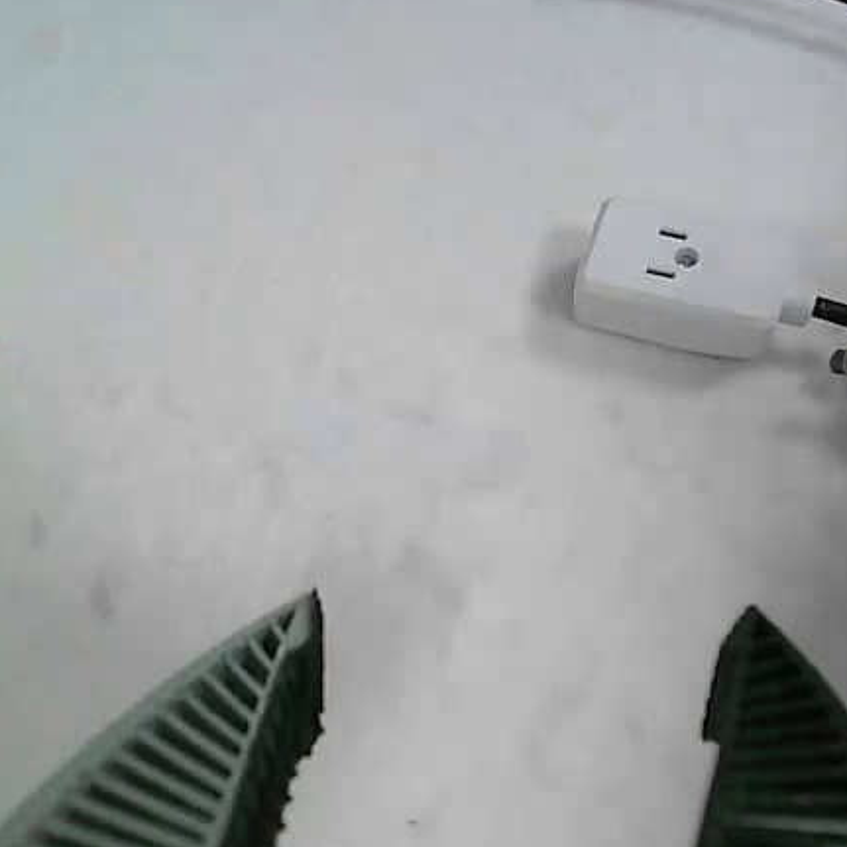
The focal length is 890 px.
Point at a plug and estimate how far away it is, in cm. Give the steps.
Position in the image: (694, 283)
Opposite edges: (584, 258), (811, 309)
Size in pixels = √((811 - 584)² + (309 - 258)²) = 233 px
Physical size ≈ 5.5 cm
Depth = focal length · physical size / size in pixels = 890 · 5.5 / 233 = 21.0 cm
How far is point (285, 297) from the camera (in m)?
0.257
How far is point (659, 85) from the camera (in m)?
0.271
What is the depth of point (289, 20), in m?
0.306
